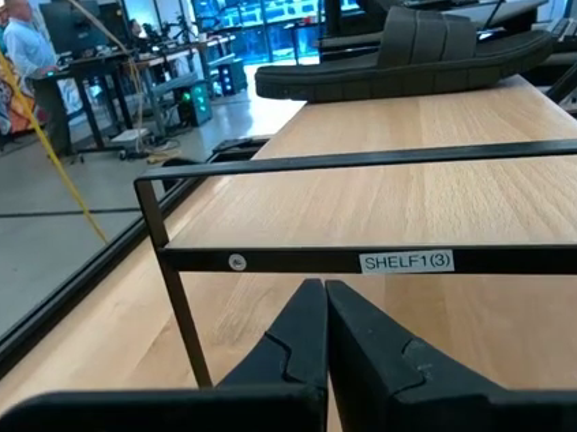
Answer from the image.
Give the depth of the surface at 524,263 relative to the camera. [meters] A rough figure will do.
Approximately 0.14 m
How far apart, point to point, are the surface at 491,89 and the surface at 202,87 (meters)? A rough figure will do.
Approximately 4.60 m
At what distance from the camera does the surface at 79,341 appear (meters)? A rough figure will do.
Approximately 0.39 m
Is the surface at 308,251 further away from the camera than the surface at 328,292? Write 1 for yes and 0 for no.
1
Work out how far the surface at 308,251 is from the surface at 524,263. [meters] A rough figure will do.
Approximately 0.07 m
